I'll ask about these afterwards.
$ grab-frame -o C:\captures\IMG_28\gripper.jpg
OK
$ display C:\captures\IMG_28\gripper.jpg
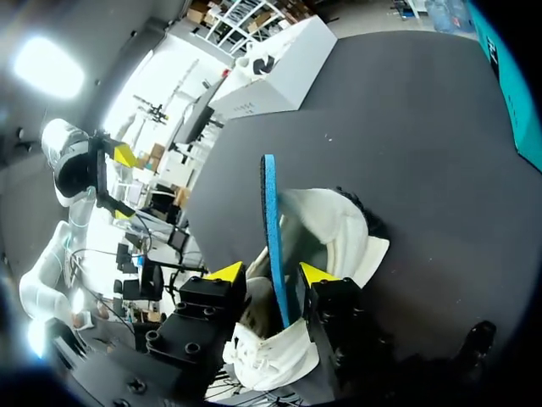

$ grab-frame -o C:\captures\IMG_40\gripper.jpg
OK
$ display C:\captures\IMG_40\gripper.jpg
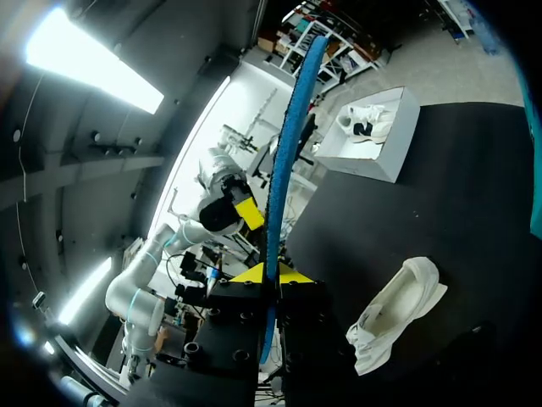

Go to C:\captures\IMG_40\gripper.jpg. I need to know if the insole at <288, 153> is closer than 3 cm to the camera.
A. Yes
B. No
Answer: B
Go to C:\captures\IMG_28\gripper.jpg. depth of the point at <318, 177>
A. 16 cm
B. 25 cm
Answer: B
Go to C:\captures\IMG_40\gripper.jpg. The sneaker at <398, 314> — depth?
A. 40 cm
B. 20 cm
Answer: B
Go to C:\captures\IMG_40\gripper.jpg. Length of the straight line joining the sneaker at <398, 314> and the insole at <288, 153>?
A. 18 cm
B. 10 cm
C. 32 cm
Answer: C
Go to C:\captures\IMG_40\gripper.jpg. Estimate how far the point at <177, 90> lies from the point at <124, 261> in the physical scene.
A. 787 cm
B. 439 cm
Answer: B
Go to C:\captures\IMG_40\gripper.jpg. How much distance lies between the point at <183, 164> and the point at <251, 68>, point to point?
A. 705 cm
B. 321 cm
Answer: B
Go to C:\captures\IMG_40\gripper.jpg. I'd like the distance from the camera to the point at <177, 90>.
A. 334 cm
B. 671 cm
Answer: A
